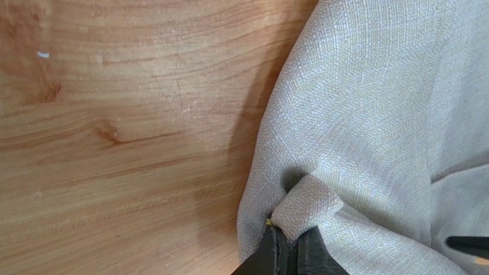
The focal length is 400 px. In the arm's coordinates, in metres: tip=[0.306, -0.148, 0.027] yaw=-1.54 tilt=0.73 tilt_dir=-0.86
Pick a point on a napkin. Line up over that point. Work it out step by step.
Napkin: pixel (422, 111)
Where the gripper would land: (268, 208)
Gap right in the image ≈ 0.085 m
Gap up in the image ≈ 0.029 m
Image right, in the arm's axes = (cos(yaw), sin(yaw)) = (cos(-1.54), sin(-1.54)) = (0.031, -1.000)
Image up, in the arm's axes = (-sin(yaw), cos(yaw)) = (1.000, 0.031)
Move = gap right * image right + gap up * image up = 0.085 * (0.031, -1.000) + 0.029 * (1.000, 0.031) = (0.032, -0.084) m
Goal = tip + move = (0.306, -0.148) + (0.032, -0.084) = (0.338, -0.232) m
Distance to move = sqrt(0.032^2 + (-0.084)^2) = 0.090 m
Lined up already (within 0.02 m)? 0.090 >= 0.02, so no
